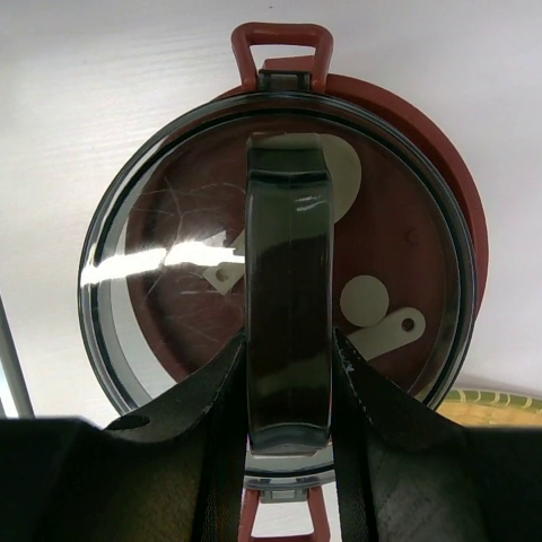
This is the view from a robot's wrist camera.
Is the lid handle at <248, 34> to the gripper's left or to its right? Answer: The lid handle at <248, 34>? left.
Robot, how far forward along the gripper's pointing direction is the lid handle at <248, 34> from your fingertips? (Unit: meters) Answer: I'd say 0.093 meters.
